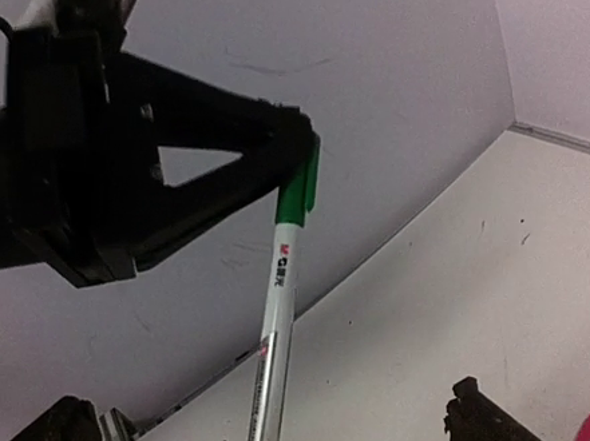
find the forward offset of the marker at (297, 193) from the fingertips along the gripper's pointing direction 3 in
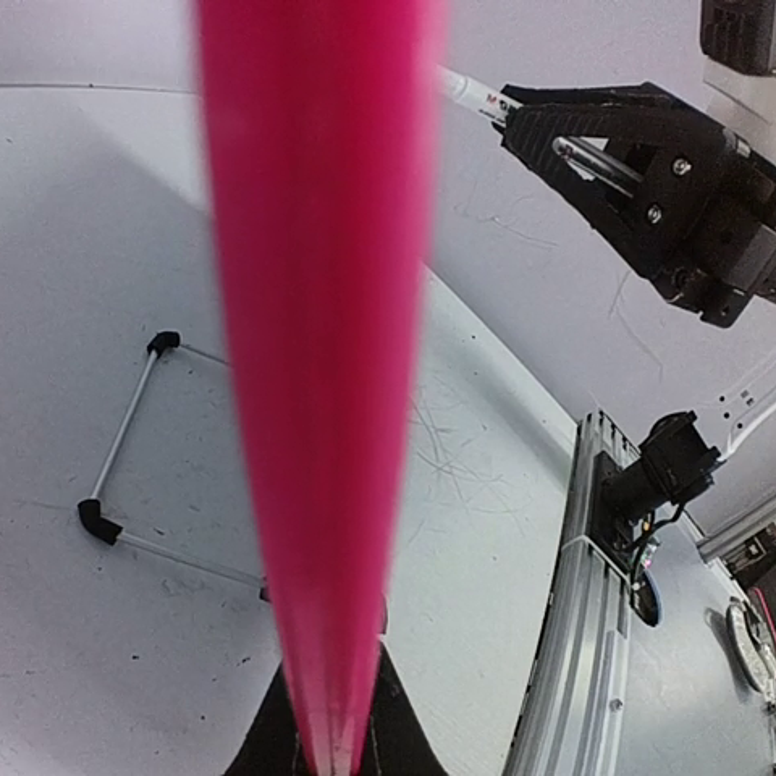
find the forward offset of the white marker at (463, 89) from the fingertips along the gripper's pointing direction 5 in
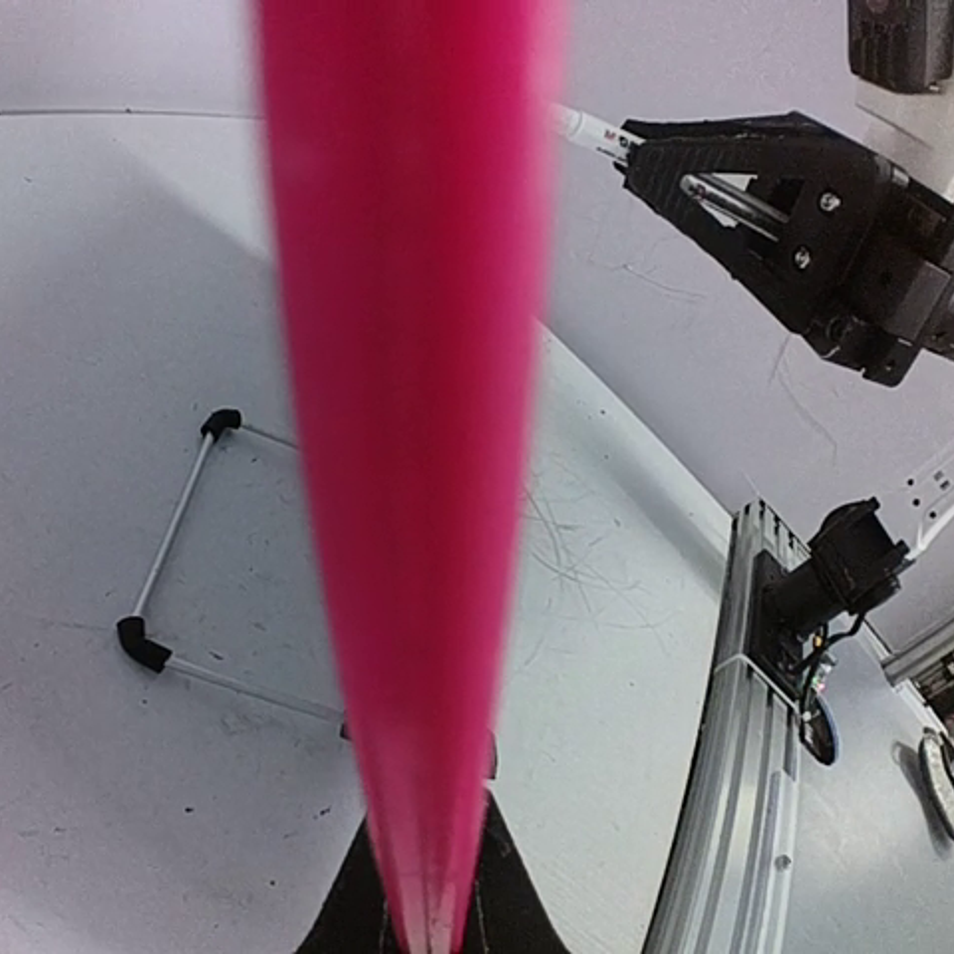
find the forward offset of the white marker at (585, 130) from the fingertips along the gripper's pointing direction 5 in
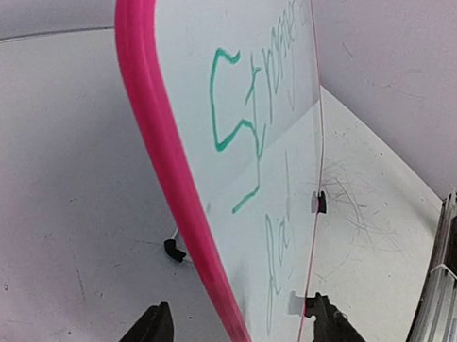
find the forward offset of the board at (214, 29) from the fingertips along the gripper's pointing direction 1 in
